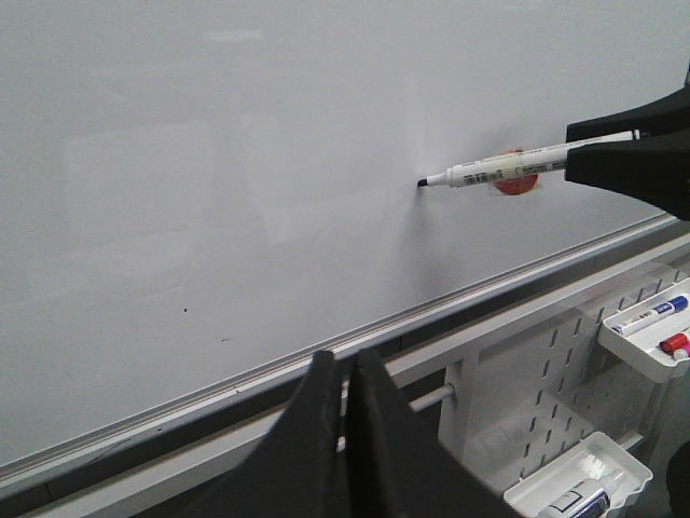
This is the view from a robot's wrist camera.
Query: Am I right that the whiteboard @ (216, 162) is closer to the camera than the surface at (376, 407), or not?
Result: No.
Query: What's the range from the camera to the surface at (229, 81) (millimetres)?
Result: 260 mm or so.
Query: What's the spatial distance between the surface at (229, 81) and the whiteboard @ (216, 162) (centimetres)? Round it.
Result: About 4 cm, straight-line.
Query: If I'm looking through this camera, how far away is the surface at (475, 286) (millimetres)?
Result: I'd say 435 mm.
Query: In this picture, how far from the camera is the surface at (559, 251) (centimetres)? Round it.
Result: I'd say 49 cm.
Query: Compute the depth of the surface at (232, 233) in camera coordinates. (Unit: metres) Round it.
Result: Estimated at 0.29 m.
